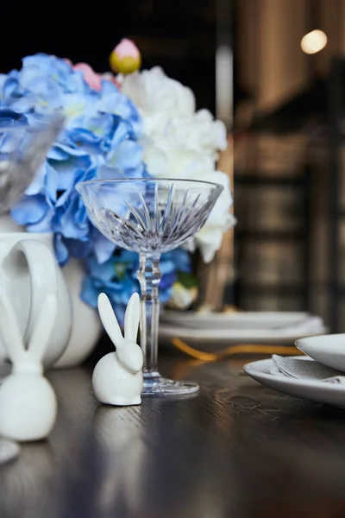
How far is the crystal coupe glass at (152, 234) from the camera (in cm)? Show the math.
Endpoints: (149, 178), (149, 394)
Physical size ≈ 18.8 cm
Size in pixels = 394 - 178 = 216 px
Focal length ≈ 780 px
Distance from the camera = focal length * physical size / size in pixels = 780 * 18.8 / 216 = 67.9 cm
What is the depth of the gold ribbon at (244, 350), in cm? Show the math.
Endpoints: (174, 346), (301, 355)
Physical size ≈ 16.8 cm
Size in pixels = sqrt((301 - 174)^2 + (355 - 346)^2) = 127 px
Distance from the camera = focal length * physical size / size in pixels = 780 * 16.8 / 127 = 103.2 cm
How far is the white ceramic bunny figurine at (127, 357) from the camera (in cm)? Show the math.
Endpoints: (133, 293), (133, 405)
Physical size ≈ 8.7 cm
Size in pixels = 405 - 293 = 112 px
Distance from the camera = focal length * physical size / size in pixels = 780 * 8.7 / 112 = 60.6 cm
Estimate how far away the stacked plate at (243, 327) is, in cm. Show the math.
Endpoints: (159, 327), (326, 328)
Physical size ≈ 24.5 cm
Size in pixels = sqrt((326 - 159)^2 + (328 - 327)^2) = 167 px
Distance from the camera = focal length * physical size / size in pixels = 780 * 24.5 / 167 = 114.4 cm
